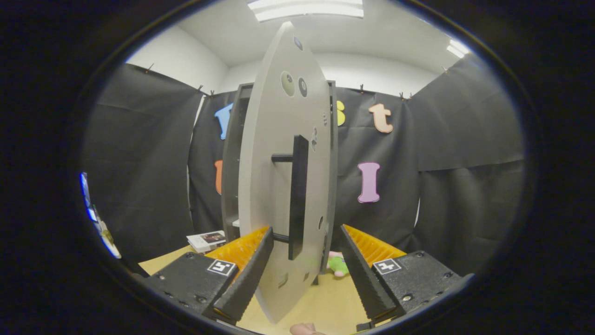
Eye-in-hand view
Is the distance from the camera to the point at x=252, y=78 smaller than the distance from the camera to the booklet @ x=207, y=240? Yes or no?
No.
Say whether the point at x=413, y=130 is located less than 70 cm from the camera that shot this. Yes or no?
No.
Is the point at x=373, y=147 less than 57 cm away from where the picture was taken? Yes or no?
No.
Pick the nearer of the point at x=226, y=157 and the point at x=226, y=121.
point at x=226, y=157
